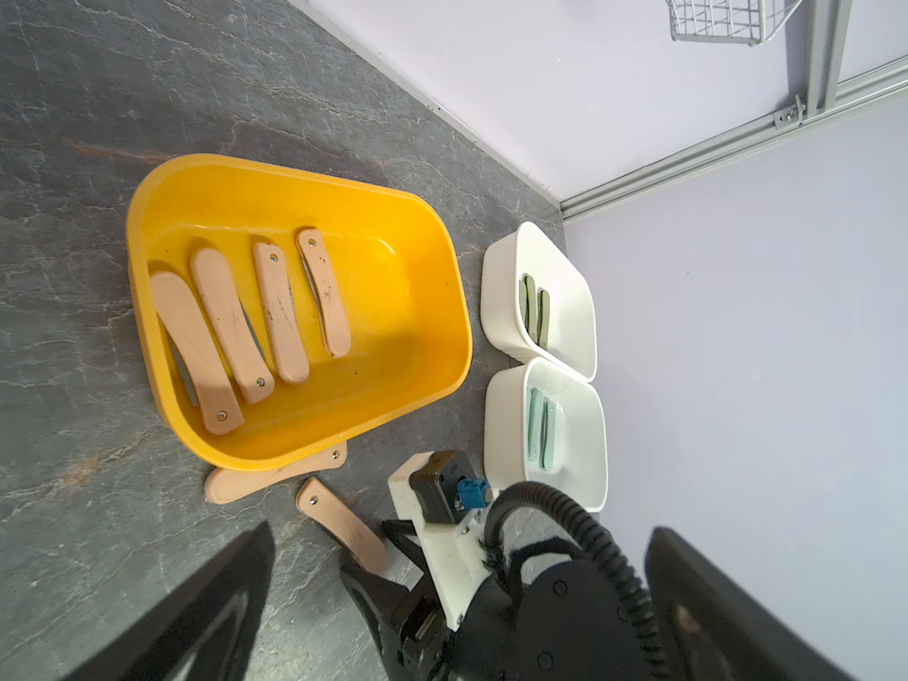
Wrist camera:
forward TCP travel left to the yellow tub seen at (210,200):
184 millimetres
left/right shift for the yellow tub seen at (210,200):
Left by 146 millimetres
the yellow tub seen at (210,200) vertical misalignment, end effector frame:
Up by 52 millimetres
